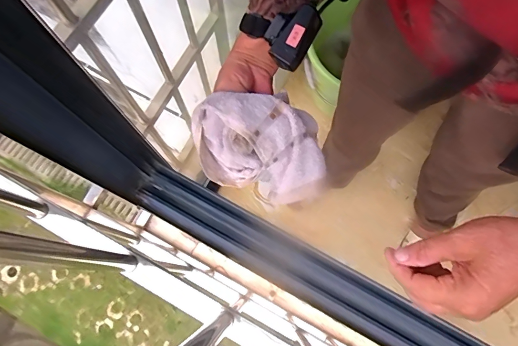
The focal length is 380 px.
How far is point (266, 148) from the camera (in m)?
0.362
